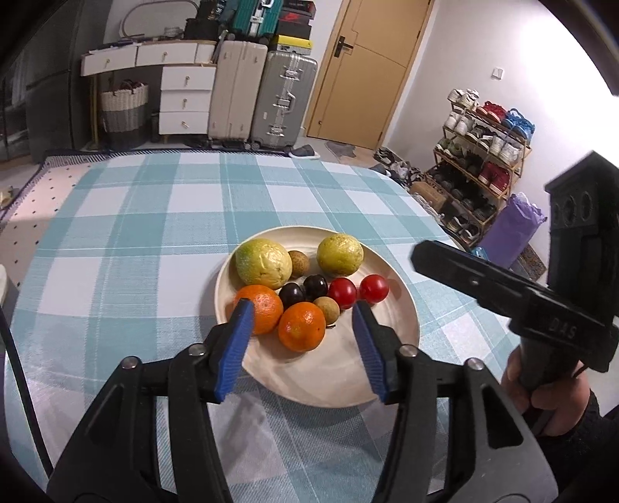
### depth from camera for point x=405, y=95
No need to be exact.
88 inches

### What's the as-the-crow-flies distance from point x=418, y=161 to point x=341, y=272? No need to be exact.
99 inches

### What's the depth to point x=241, y=166? No need to be exact.
18 inches

### What is the depth value of point x=171, y=100? No need to be exact.
49 inches

### What distance is there between point x=405, y=95 and point x=241, y=166? No need to be exact.
108 inches

### i need the depth for point x=341, y=272
No need to be exact.
11 inches

### What is the distance between the camera and point x=229, y=298? No need to be exact.
9 inches

